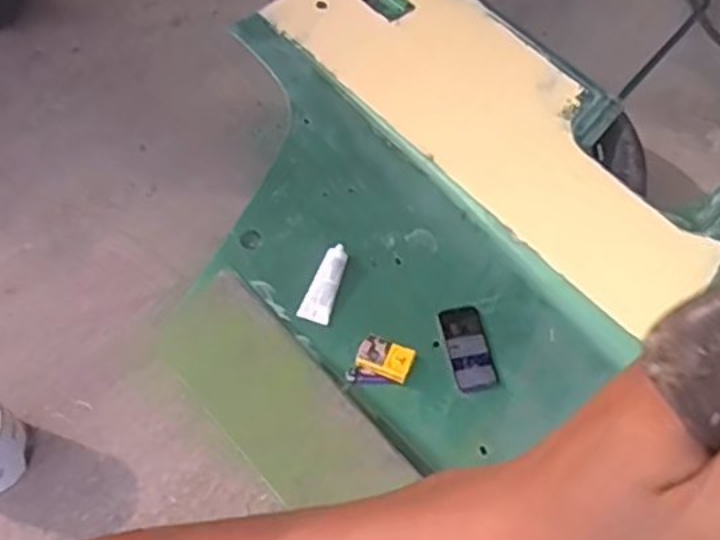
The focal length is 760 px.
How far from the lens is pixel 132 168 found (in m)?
1.754

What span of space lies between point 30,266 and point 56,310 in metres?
0.130

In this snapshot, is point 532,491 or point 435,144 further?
point 435,144

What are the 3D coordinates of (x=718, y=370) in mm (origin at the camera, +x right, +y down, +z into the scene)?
(86, 24, 183)

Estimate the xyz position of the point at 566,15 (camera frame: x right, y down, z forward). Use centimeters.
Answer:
(58.4, -72.3, 214.6)

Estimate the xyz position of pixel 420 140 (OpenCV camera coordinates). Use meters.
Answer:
(0.128, -0.274, 1.603)

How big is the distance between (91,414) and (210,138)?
0.690 m

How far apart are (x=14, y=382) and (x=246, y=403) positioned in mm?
587

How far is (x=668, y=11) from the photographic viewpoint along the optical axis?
213.9cm

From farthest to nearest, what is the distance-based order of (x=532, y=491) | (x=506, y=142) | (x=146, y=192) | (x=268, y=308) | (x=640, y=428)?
(x=146, y=192), (x=506, y=142), (x=268, y=308), (x=532, y=491), (x=640, y=428)

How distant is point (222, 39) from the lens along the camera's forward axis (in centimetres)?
201.5

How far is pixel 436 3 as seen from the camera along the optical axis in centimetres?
167.0

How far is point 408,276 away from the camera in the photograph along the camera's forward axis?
1.332 meters

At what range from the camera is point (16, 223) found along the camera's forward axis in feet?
5.482

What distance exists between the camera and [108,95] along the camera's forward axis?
6.135 feet

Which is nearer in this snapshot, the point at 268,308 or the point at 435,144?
the point at 268,308

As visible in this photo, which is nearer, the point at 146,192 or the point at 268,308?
the point at 268,308

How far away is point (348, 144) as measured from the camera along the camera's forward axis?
1.460 metres

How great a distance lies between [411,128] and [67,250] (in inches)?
31.15

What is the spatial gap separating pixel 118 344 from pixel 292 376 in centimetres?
50.7

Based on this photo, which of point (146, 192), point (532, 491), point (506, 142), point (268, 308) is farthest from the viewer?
point (146, 192)

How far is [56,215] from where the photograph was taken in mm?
1687

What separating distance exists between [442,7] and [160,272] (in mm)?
846
